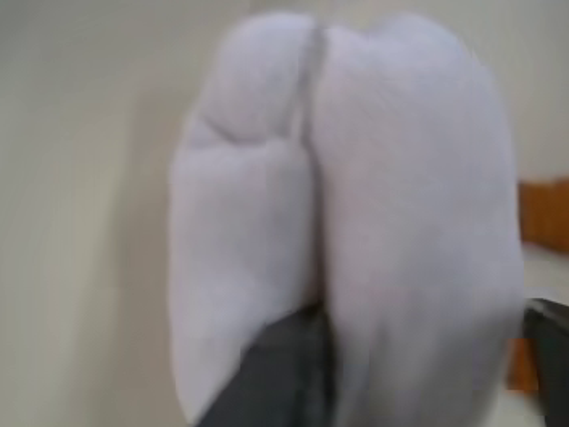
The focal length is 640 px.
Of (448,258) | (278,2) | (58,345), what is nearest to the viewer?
(448,258)

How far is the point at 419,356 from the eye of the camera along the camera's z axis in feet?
0.277

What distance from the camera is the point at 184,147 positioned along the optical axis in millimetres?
105

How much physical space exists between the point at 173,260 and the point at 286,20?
0.042 meters

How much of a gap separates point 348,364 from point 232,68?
49 mm

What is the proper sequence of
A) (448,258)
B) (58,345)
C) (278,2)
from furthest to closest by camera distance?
(278,2) > (58,345) > (448,258)

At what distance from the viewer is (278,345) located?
80mm

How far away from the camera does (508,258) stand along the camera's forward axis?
0.089 meters

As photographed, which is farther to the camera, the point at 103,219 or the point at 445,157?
the point at 103,219

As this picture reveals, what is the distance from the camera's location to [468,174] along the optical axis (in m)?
0.087

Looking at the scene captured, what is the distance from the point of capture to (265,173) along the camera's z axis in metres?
0.091

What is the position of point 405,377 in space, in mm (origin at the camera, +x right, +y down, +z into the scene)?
(17, 23, 86)

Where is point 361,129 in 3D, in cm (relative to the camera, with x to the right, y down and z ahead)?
(1.1, -1.1, 8.6)

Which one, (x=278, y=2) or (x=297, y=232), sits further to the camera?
(x=278, y=2)

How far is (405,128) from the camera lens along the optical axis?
85 mm

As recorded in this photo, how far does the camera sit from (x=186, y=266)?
0.098m

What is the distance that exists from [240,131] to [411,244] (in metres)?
0.032

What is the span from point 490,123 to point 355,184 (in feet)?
0.083

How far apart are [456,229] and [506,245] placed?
0.011 meters

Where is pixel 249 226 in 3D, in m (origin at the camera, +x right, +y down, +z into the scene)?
(-0.005, 0.002, 0.091)

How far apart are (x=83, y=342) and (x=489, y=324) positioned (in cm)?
7.8

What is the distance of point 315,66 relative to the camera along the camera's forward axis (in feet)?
0.311

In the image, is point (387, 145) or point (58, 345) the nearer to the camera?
point (387, 145)
